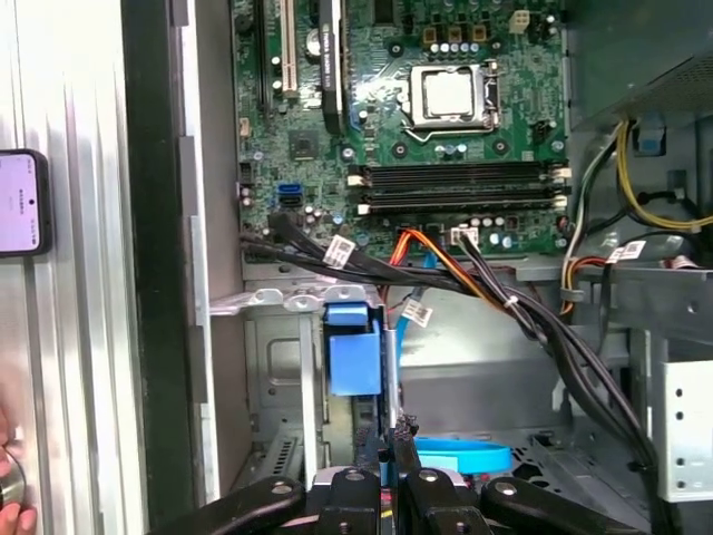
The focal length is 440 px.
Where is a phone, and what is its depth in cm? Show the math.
Location: (26, 214)
Endpoints: (26, 149), (26, 255)
Size in the image = 255 - 149 = 106 px
Physical size ≈ 7.9 cm
Distance from the camera = focal length * physical size / size in the image = 440 * 7.9 / 106 = 32.8 cm
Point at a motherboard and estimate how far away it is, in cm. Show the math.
Location: (392, 116)
Endpoints: (238, 128), (565, 128)
Size in the image = 565 - 238 = 327 px
Physical size ≈ 24.2 cm
Distance from the camera = focal length * physical size / size in the image = 440 * 24.2 / 327 = 32.6 cm
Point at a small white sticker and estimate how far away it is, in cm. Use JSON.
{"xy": [340, 250], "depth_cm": 25.6}
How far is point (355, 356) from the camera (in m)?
0.189
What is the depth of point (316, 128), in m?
0.324
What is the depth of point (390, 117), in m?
0.325
